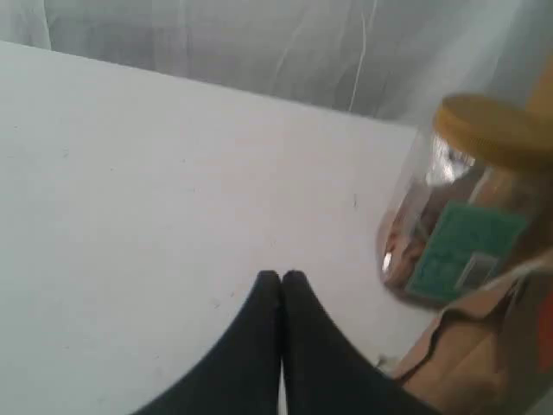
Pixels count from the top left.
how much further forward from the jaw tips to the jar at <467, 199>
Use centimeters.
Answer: The forward offset of the jar at <467, 199> from the gripper's fingertips along the gripper's pointing direction is 19.7 centimeters.
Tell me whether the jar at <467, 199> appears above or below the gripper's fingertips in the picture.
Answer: In the picture, the jar at <467, 199> is above the gripper's fingertips.
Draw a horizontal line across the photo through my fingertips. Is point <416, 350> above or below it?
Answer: In the photo, point <416, 350> is below the fingertips.
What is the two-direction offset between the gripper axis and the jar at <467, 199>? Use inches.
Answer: The sideways and vertical offset from the gripper's axis to the jar at <467, 199> is 5.6 inches to the right and 1.9 inches down.
